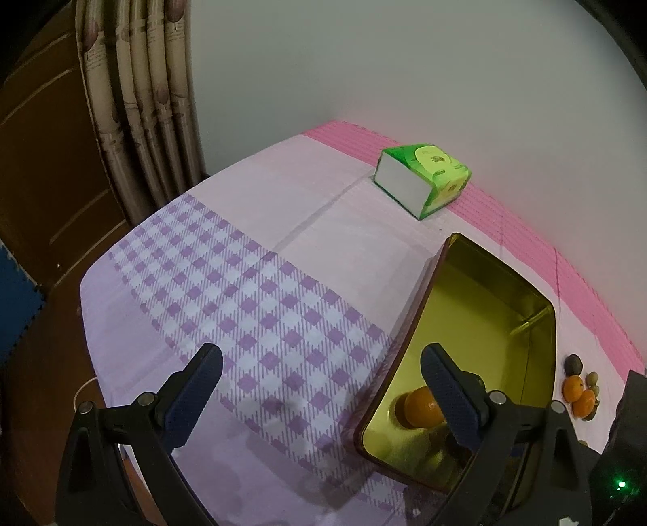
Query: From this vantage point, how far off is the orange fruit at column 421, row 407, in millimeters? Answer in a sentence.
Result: Measured from the camera, the orange fruit at column 421, row 407 is 155 mm away.
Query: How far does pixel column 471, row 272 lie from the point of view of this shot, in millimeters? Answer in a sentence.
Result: From the lens, pixel column 471, row 272 is about 261 mm away.
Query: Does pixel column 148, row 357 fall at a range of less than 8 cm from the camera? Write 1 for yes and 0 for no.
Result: 0
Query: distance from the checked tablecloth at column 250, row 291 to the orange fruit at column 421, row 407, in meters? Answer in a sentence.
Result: The estimated distance from the orange fruit at column 421, row 407 to the checked tablecloth at column 250, row 291 is 0.178 m.
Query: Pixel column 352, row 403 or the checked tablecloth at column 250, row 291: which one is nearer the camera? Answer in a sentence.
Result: Of pixel column 352, row 403 and the checked tablecloth at column 250, row 291, the camera is closer to pixel column 352, row 403.
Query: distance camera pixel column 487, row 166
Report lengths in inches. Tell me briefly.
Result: The depth of pixel column 487, row 166 is 14.7 in.
